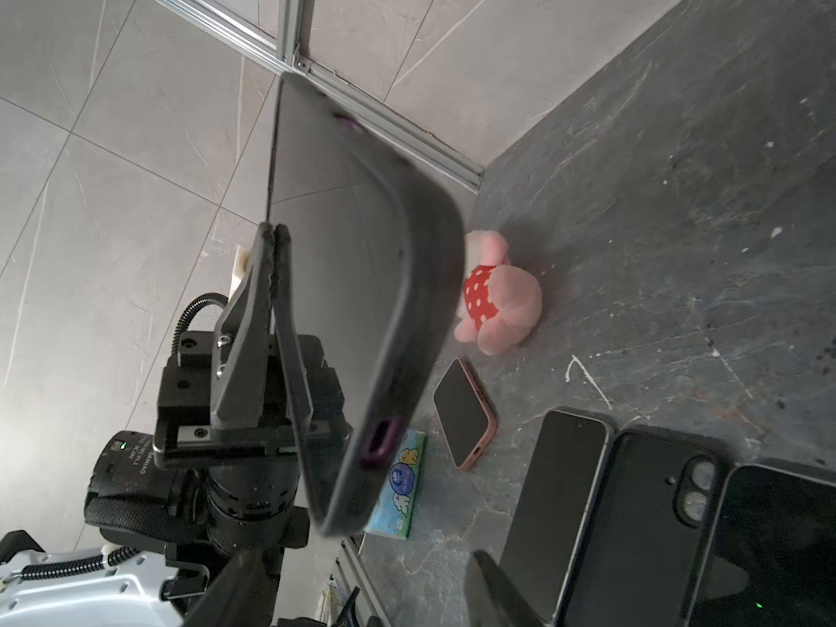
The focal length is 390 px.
Tapping the dark glossy phone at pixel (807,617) on its right edge sends it which way, away from the centre or toward the centre of the image? Toward the centre
For a narrow frame that holds only half the photo, right or left, which half should go in so the dark glossy phone is excluded? Left
